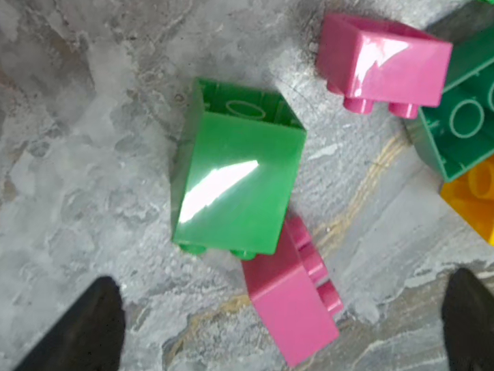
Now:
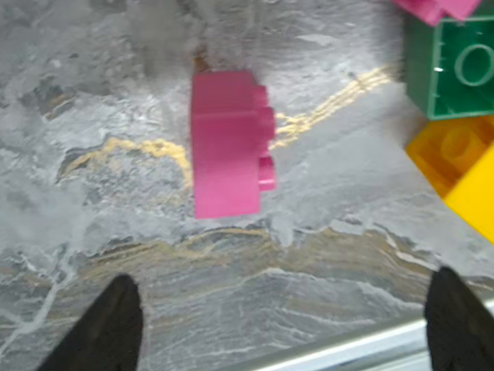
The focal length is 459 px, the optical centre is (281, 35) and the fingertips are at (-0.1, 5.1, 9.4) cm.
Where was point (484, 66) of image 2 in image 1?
[474, 116]
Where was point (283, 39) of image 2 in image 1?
[297, 167]
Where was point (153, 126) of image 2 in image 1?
[222, 290]
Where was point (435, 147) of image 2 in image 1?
[465, 188]
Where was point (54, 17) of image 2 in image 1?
[105, 253]
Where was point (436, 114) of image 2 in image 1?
[450, 176]
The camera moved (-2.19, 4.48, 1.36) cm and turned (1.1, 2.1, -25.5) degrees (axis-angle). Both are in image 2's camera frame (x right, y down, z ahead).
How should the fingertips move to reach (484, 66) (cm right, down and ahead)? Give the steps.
Match in image 1: (474, 116)
Lens distortion: small
Without the rotation = (474, 116) rotated by (-1.1, -2.1, 25.5) degrees = (401, 195)
Parallax in y = 195 - 66 = 129 px
Pixels from centre = 195 - 35 = 160 px
Depth = (focal length * move down - pixels from centre * move ahead) / parallax = (459 * 4.48 - 160 * 1.36) / 129 = (2056.32 - 217.6) / 129 = 1838.72 / 129 = 14.3 cm
Right of the camera = (x - centre x) * depth / focal length = (484 - 281) * 14.3 / 459 = 6.3 cm
Down from the camera = (y - centre y) * depth / focal length = (66 - 35) * 14.3 / 459 = 1.0 cm
Offset = (right, down, depth) - fingertips = (6.3, 1.0, 14.3) - (-0.1, 5.1, 9.4) = (6.4, -4.1, 4.9) cm
Would closing now pinch that exact spot? no
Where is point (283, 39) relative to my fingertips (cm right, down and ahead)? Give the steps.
Match in image 1: (297, 167)
Lens distortion: small
Without the rotation = (297, 167) rotated by (-1.1, -2.1, 25.5) degrees = (220, 167)
Parallax in y = 167 - 39 = 128 px
Pixels from centre = 167 - 35 = 132 px
Depth = (focal length * move down - pixels from centre * move ahead) / parallax = (459 * 4.48 - 132 * 1.36) / 128 = (2056.32 - 179.52) / 128 = 1876.8 / 128 = 14.7 cm
Right of the camera = (x - centre x) * depth / focal length = (283 - 281) * 14.7 / 459 = 0.1 cm
Down from the camera = (y - centre y) * depth / focal length = (39 - 35) * 14.7 / 459 = 0.1 cm
Offset = (right, down, depth) - fingertips = (0.1, 0.1, 14.7) - (-0.1, 5.1, 9.4) = (0.2, -5.0, 5.3) cm
Would closing now pinch that exact spot? no
